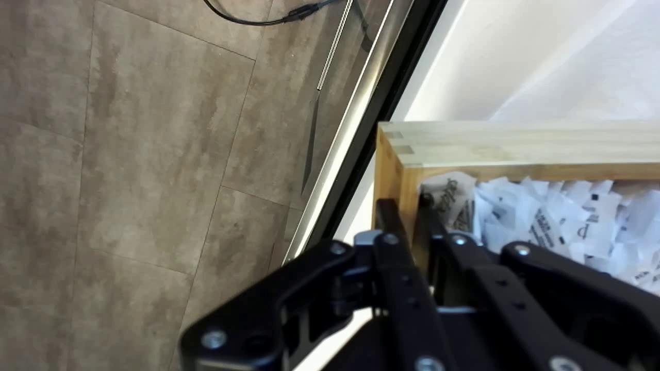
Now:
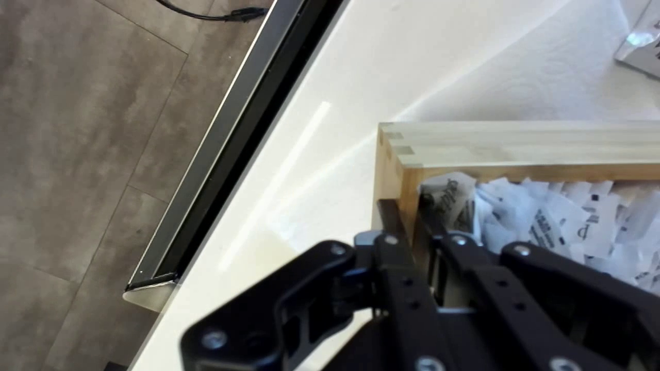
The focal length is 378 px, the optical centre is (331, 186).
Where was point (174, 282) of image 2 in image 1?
hidden
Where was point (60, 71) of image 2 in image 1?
[152, 96]
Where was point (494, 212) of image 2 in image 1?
moved
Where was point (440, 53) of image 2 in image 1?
[528, 57]
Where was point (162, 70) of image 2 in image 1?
[235, 79]
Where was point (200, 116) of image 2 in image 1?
[273, 114]
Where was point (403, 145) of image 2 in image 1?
moved
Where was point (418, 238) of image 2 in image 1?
on the gripper
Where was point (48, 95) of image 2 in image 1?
[146, 118]
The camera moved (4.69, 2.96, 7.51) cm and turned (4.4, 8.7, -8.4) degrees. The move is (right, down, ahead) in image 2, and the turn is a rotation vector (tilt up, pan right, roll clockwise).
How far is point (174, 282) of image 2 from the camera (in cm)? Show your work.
Match in image 1: hidden, so can't triangulate
Depth ≈ 36.9 cm
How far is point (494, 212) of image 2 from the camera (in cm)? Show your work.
Match in image 1: it moved, so can't triangulate
Depth ≈ 15.2 cm
